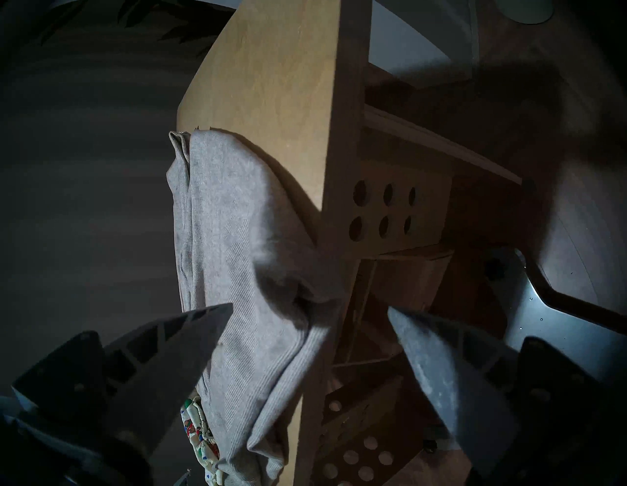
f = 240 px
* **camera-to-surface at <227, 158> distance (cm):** 16.0
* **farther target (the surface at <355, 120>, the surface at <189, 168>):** surface at <189, 168>
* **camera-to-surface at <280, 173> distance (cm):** 12.5
